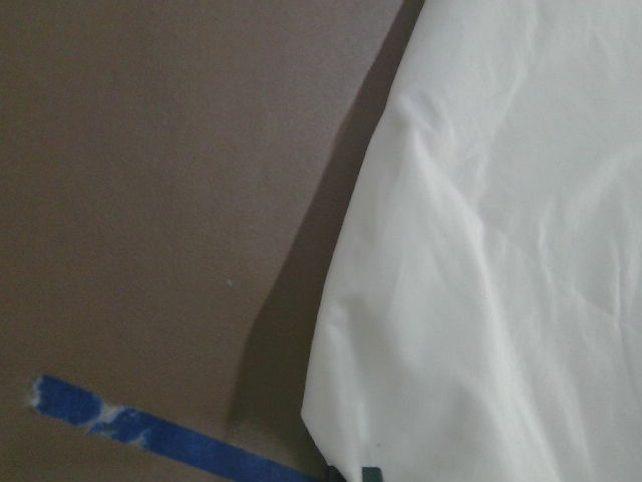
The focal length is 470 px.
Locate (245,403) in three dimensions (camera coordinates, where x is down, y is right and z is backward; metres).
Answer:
(0.055, -0.026, -0.160)

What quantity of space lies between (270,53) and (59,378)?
12.6 cm

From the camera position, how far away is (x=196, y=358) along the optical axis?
0.153 metres

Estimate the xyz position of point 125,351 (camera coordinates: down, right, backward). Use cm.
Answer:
(3.3, -6.0, -14.4)

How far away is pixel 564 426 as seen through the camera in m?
0.234

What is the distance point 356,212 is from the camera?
0.180 metres

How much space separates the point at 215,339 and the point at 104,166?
2.57 inches

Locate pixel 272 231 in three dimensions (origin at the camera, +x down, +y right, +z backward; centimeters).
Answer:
(-0.4, -1.8, -16.7)

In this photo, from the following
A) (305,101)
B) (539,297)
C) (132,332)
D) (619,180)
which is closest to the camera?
(132,332)

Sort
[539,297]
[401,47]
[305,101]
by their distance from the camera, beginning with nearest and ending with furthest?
1. [305,101]
2. [401,47]
3. [539,297]

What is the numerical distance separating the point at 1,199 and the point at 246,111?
7.9 cm

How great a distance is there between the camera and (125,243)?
0.144 meters

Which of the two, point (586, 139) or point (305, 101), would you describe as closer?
point (305, 101)

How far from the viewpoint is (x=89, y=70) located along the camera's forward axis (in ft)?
0.462

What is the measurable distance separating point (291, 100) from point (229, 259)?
0.062 meters

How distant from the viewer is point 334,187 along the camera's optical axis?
0.179 metres

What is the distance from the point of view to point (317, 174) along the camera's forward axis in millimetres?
176

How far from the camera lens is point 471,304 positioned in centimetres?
20.0

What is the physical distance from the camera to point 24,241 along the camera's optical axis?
13.2cm

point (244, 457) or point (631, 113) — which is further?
point (631, 113)

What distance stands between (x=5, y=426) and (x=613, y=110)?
1.007 ft

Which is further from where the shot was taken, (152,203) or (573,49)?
(573,49)

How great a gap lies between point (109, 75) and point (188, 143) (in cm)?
3.0
